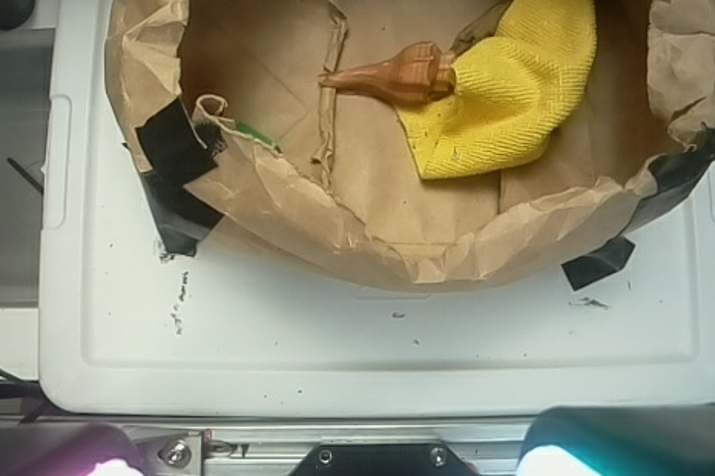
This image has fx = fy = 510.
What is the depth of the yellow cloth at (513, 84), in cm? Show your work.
Actual size ≈ 12.6 cm
Edge pixels: (423, 177), (593, 4)
Size in pixels = √((593 - 423)² + (177 - 4)²) = 243 px
Distance = focal length · actual size / size in pixels = 510 · 12.6 / 243 = 26.4 cm
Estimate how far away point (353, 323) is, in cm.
29.2
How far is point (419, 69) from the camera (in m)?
0.278
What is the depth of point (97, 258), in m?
0.300
